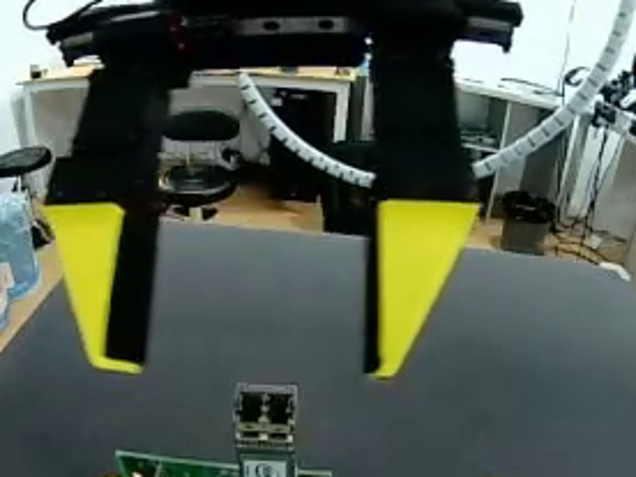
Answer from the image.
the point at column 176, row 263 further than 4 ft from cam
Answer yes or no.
No.
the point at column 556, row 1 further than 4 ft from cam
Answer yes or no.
Yes.
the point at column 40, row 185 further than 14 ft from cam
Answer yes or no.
No.
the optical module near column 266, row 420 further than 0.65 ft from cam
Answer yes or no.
No.
